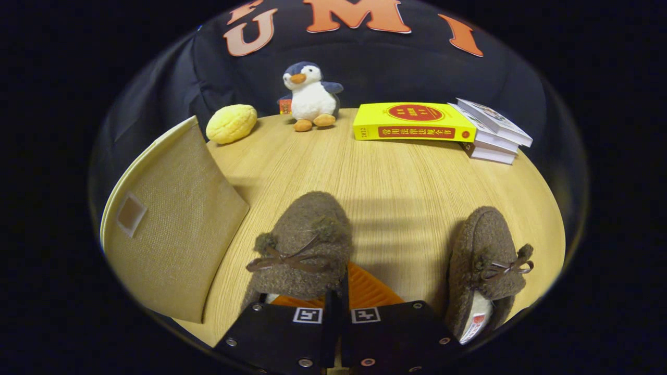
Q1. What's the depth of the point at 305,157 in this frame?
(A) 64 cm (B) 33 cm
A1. B

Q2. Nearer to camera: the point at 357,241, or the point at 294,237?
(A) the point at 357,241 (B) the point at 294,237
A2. B

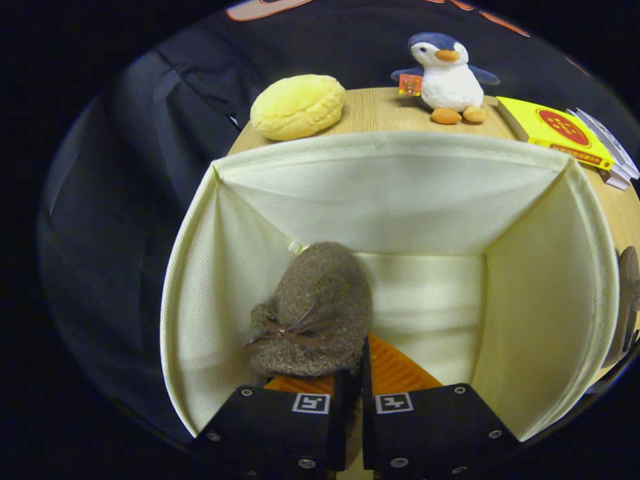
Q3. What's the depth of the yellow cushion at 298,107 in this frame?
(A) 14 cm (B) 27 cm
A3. B

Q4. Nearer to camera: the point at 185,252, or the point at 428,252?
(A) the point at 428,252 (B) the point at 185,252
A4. B

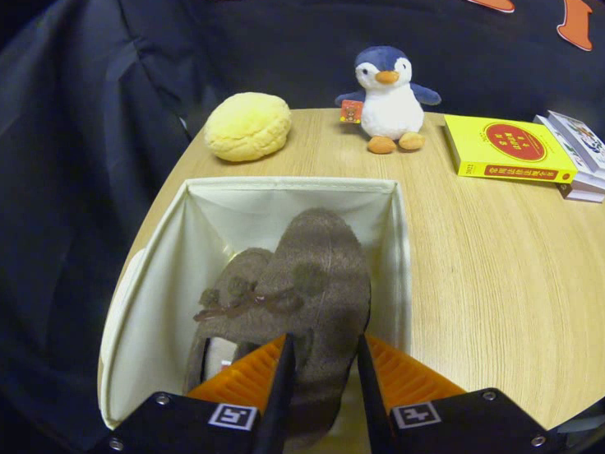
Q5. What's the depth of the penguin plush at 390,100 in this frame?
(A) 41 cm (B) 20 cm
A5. A

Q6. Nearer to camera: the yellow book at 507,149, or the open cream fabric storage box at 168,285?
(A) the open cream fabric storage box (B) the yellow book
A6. A

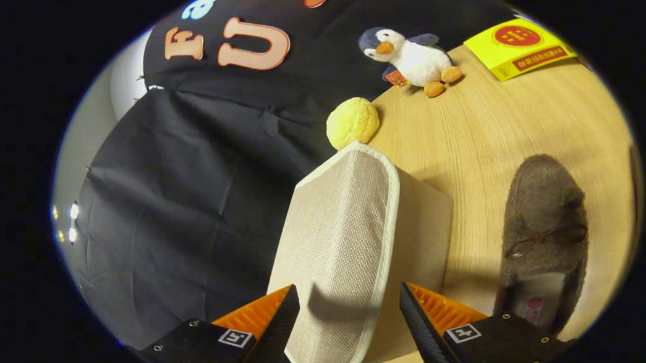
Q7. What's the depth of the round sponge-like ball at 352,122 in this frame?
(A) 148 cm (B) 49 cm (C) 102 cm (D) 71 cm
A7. B

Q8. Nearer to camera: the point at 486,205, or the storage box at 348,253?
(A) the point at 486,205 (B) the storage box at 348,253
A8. B

